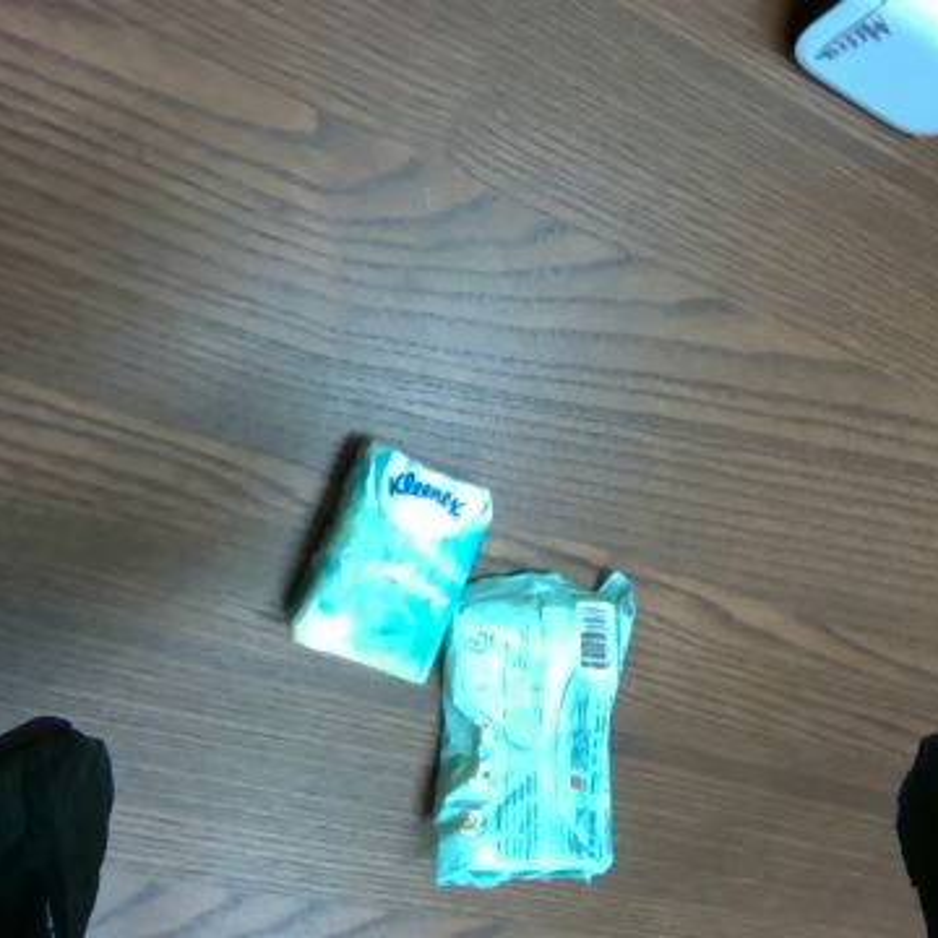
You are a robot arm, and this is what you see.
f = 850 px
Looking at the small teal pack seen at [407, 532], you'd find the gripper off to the right in this shot.
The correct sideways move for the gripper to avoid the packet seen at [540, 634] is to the left.
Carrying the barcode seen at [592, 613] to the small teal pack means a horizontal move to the left in the frame.
